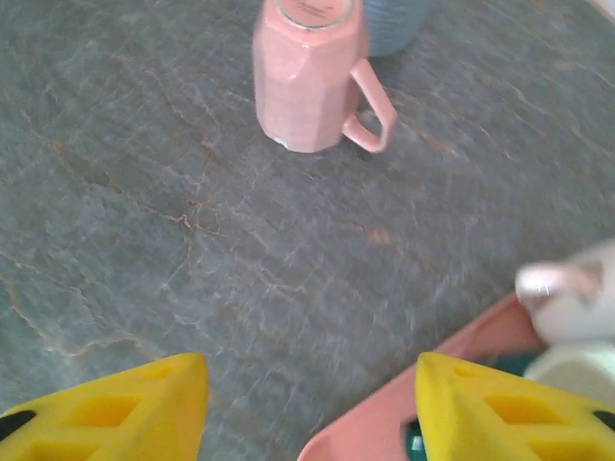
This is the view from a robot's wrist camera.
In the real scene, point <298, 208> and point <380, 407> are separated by 15.6 centimetres, point to point.
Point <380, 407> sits 25.7 centimetres from the camera.
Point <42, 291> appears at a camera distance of 27.5 centimetres.
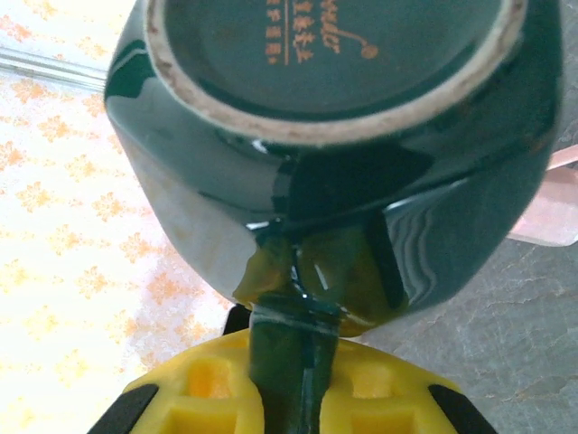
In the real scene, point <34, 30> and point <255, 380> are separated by 79.3 centimetres, point to point.
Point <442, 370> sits 50.2 centimetres from the camera.
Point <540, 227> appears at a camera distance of 32.7 centimetres.
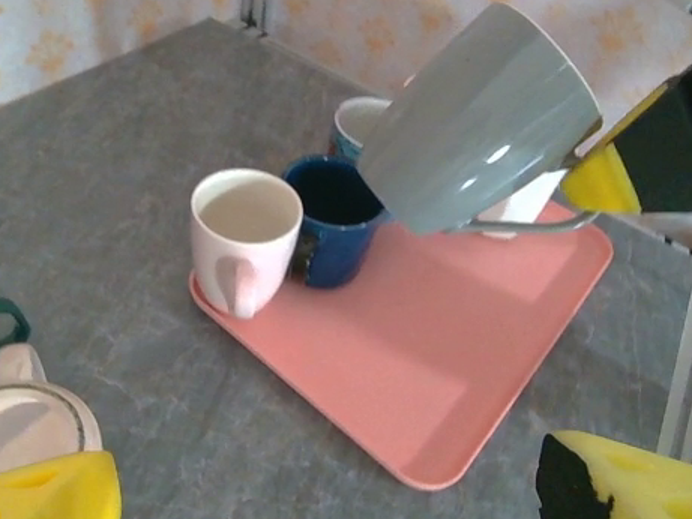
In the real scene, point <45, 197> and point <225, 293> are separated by 22.8 centimetres, point to point.
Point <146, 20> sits 73.0 centimetres from the camera.
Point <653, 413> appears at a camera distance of 51.0 centimetres.
